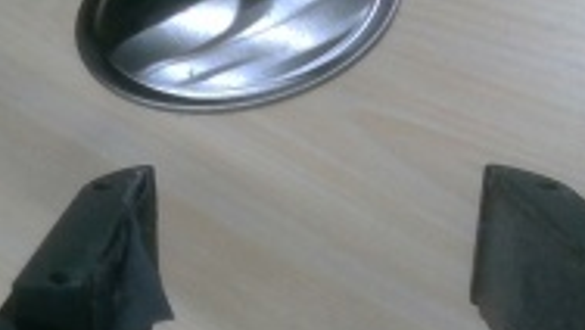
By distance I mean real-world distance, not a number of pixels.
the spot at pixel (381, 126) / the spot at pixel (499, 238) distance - 15.9 cm.
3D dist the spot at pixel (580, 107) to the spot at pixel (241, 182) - 12.4 cm.
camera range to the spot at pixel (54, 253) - 7.4 cm.
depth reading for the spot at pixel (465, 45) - 27.4 cm.
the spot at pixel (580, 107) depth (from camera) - 24.7 cm.
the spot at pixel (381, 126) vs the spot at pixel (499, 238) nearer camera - The spot at pixel (499, 238).
